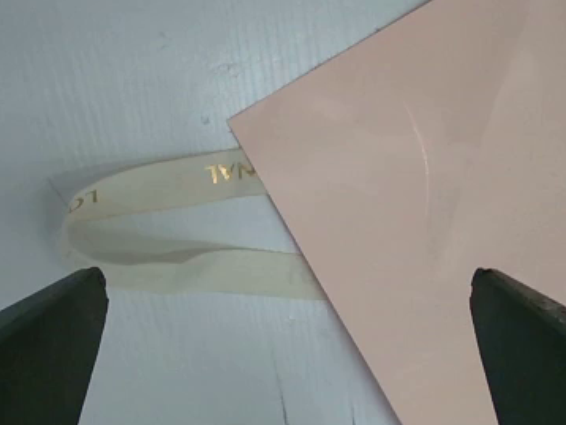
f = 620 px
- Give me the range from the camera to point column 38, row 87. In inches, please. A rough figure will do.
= 11
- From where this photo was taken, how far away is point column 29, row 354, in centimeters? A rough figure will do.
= 11
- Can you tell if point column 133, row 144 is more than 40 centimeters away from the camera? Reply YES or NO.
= NO
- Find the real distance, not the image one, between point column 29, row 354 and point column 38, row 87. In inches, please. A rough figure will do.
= 8
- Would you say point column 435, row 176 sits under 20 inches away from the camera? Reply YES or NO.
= YES
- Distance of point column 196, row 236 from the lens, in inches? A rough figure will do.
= 13
